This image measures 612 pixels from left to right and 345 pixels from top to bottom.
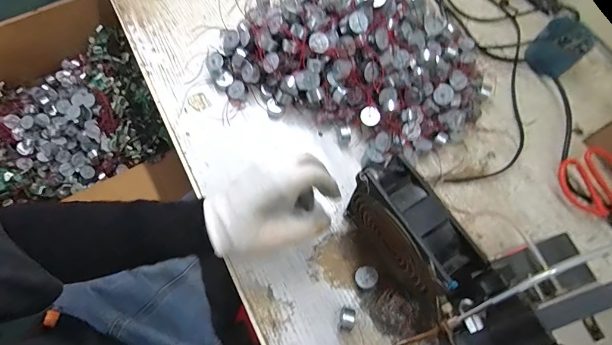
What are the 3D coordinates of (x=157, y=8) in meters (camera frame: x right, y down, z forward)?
(-0.223, -0.246, 0.503)

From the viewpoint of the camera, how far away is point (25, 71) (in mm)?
604

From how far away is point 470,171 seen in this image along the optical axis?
42.6cm

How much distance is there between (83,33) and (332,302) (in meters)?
0.638

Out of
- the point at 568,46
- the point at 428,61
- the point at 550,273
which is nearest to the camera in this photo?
the point at 550,273

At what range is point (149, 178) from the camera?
583 mm

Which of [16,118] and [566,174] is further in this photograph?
[16,118]

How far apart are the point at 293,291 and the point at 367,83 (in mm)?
264

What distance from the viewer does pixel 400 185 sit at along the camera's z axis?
0.977 feet

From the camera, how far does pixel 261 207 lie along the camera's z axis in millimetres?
304

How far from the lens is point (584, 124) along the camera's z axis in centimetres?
46.5

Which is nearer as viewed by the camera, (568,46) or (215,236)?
(215,236)

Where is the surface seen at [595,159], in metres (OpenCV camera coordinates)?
(0.372, -0.016, 0.436)

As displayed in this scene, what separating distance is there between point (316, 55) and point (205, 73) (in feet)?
0.518

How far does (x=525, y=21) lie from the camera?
1.684ft

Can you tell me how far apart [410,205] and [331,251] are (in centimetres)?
12.8

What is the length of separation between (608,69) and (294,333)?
1.880 feet

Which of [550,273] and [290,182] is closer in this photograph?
[550,273]

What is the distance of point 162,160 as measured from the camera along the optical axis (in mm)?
589

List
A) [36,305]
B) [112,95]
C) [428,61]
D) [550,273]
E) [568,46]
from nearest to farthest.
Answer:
[550,273]
[36,305]
[428,61]
[568,46]
[112,95]

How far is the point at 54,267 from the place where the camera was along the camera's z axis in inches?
13.35

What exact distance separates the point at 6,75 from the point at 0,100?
4.6 centimetres

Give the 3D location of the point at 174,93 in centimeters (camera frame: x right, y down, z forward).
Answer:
(-17.7, -10.7, 45.1)
